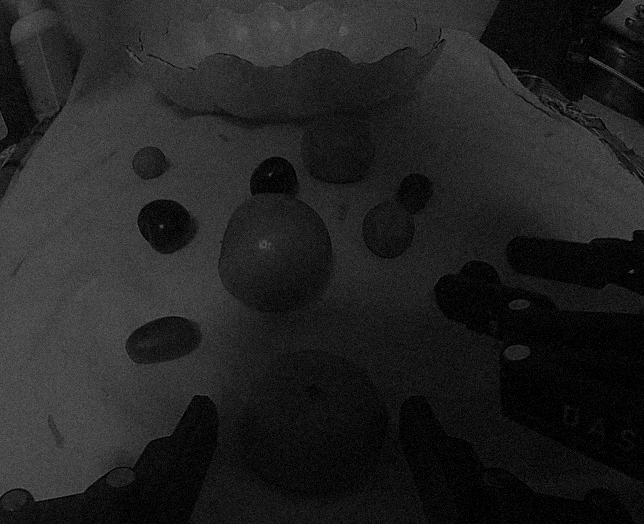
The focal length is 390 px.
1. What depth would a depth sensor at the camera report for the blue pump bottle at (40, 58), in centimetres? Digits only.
28.8
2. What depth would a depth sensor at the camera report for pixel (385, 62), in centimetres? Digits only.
23.5
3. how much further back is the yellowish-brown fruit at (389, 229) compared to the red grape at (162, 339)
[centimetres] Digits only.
4.0
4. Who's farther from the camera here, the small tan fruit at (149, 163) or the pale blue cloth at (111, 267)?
small tan fruit
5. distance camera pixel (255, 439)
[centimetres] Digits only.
10.2
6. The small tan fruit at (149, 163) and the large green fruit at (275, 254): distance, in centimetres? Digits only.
14.6
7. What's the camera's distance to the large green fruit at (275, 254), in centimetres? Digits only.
14.2
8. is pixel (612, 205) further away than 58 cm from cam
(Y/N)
N
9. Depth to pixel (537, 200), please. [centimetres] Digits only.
23.5
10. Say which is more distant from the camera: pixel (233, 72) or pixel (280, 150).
pixel (280, 150)
